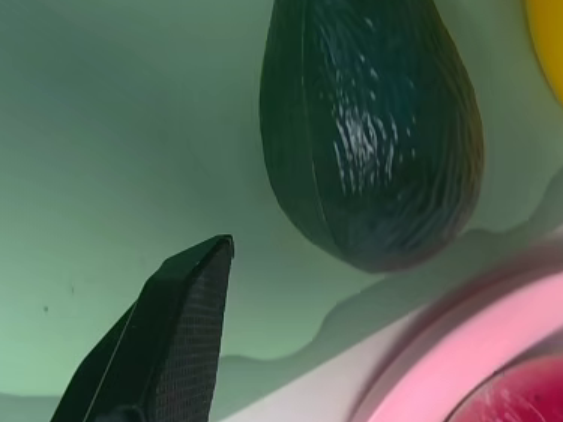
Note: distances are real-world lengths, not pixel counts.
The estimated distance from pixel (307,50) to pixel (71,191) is 7.8 cm.
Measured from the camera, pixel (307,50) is 14.5 cm away.
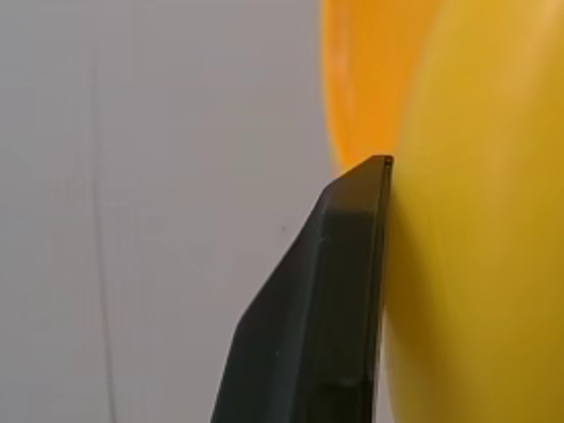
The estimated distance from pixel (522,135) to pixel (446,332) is 2.9 cm.
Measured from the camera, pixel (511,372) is 10.5 cm away.
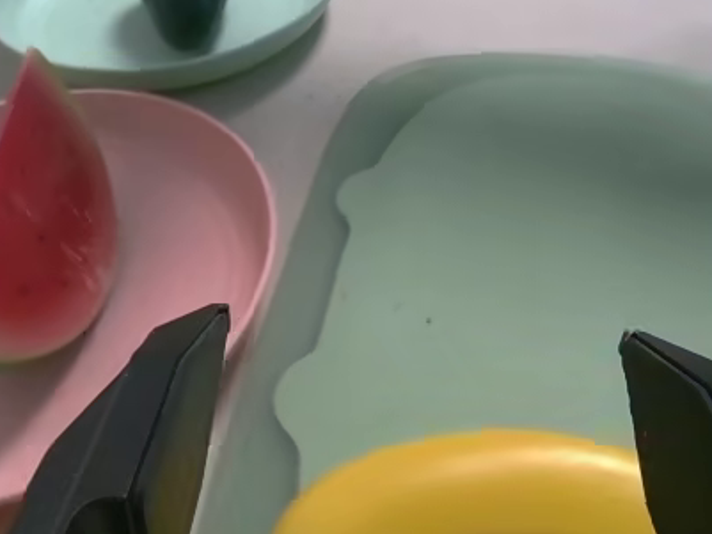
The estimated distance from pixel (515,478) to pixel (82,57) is 30.2 cm.
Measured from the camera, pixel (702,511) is 9.2 cm away.
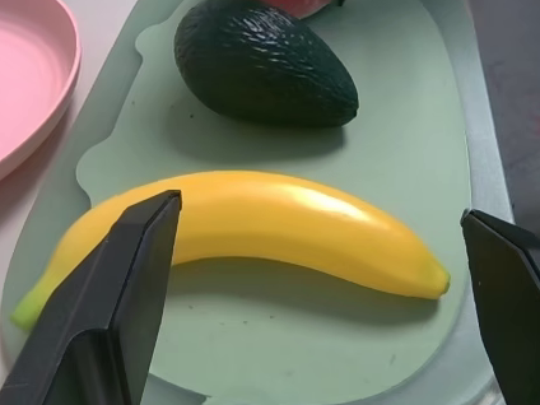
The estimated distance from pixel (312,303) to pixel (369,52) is 14.9 cm.
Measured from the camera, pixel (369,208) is 18.0 cm away.
